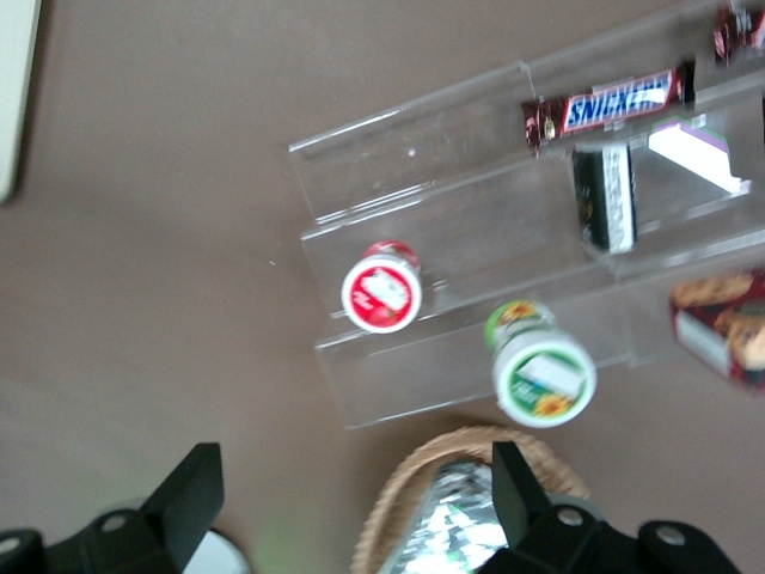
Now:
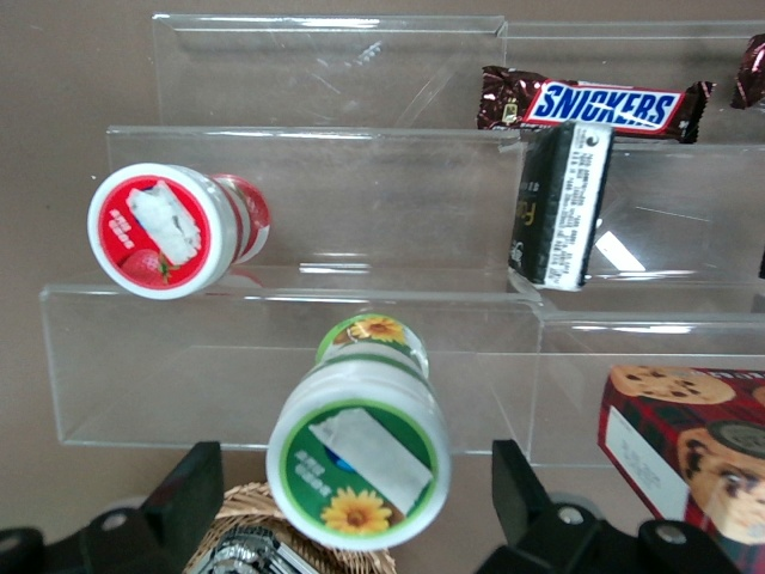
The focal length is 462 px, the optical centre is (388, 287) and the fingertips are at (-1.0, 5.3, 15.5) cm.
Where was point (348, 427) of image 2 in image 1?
[536, 365]
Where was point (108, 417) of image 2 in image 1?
[368, 407]
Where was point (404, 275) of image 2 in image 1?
[514, 267]
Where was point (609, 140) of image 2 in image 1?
[626, 150]
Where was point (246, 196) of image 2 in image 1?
[404, 252]
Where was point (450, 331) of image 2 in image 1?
[559, 297]
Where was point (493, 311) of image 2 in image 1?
[582, 277]
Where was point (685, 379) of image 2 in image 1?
[717, 287]
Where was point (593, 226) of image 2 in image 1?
[632, 206]
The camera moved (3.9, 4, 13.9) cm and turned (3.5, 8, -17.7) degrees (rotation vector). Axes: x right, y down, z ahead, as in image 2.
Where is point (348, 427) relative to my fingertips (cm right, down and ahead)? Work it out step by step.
In image 1: (536, 365)
Lens distortion: small
Without the rotation = (536, 365) rotated by (-3.5, -8, 17.7) degrees = (436, 422)
Parallax in x = 436 - 348 = 88 px
Pixels from centre = 436 - 388 = 48 px
Depth = (focal length * move right - pixels from centre * move ahead) / parallax = (462 * 3.9 - 48 * 13.9) / 88 = (1801.8 - 667.2) / 88 = 1134.6 / 88 = 12.9 cm
Right of the camera = (x - centre x) * depth / focal length = (348 - 388) * 12.9 / 462 = -1.1 cm
Down from the camera = (y - centre y) * depth / focal length = (427 - 287) * 12.9 / 462 = 3.9 cm
From the fingertips = (right, down, depth) - fingertips = (-1.1, 3.9, 12.9) - (-1.0, 5.3, 15.5) = (-0.1, -1.4, -2.6) cm
If I closed now, would that point be between the fingertips? maybe
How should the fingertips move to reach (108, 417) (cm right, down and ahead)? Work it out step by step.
In image 1: (368, 407)
Lens distortion: small
Without the rotation = (368, 407) rotated by (-3.5, -8, 17.7) degrees = (261, 418)
Parallax in x = 261 - 108 = 153 px
Pixels from centre = 261 - 388 = -127 px
Depth = (focal length * move right - pixels from centre * move ahead) / parallax = (462 * 3.9 - (-127) * 13.9) / 153 = (1801.8 - (-1765.3)) / 153 = 3567.1 / 153 = 23.3 cm
Right of the camera ≈ -14.3 cm
Down from the camera ≈ 6.7 cm
From the fingertips = (right, down, depth) - fingertips = (-14.3, 6.7, 23.3) - (-1.0, 5.3, 15.5) = (-13.3, 1.4, 7.8) cm
If I closed now, would that point be between the fingertips? no
